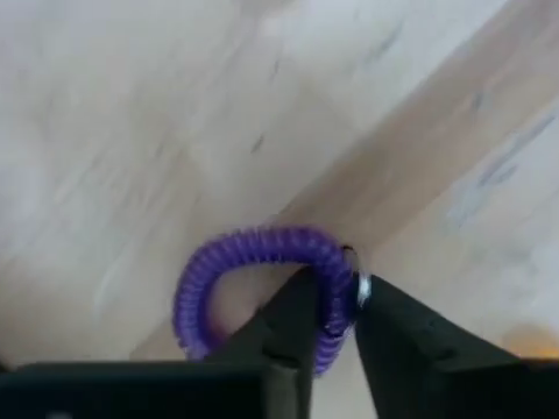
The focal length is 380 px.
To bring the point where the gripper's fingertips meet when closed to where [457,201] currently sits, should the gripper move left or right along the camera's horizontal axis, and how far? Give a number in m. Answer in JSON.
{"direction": "right", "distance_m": 0.036}

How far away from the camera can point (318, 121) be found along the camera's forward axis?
0.102 m

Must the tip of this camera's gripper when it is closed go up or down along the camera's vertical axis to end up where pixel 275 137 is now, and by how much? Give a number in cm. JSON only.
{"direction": "up", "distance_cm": 4.0}

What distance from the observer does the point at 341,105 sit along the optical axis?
101mm

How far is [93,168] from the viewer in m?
0.107

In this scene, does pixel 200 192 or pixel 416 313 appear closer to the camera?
pixel 416 313

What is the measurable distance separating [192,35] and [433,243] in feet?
0.291

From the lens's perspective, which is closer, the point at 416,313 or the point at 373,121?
the point at 416,313

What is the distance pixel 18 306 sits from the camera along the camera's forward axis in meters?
0.120

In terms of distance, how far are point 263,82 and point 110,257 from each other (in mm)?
68

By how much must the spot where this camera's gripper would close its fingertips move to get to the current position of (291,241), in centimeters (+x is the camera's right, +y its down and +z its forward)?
(-1.3, -1.3, -1.8)

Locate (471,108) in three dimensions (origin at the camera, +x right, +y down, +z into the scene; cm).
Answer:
(5.2, -2.8, 10.0)

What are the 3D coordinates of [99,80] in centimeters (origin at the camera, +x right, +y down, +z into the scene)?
(-4.7, -3.3, 10.1)

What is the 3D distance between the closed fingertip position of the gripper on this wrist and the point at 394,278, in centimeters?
1.9

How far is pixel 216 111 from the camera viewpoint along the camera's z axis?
0.335 feet

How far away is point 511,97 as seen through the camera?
9.7 cm

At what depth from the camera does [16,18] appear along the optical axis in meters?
0.095

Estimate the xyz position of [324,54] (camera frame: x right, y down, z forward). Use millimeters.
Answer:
(12, -40, 97)

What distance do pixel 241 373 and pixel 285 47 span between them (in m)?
0.085

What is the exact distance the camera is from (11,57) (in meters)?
0.098

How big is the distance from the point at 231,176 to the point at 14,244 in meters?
0.067

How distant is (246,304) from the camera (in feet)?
0.340

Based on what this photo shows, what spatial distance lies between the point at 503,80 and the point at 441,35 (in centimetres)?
2.1

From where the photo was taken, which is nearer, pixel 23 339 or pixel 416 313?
pixel 416 313

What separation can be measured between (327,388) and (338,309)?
3.7 centimetres
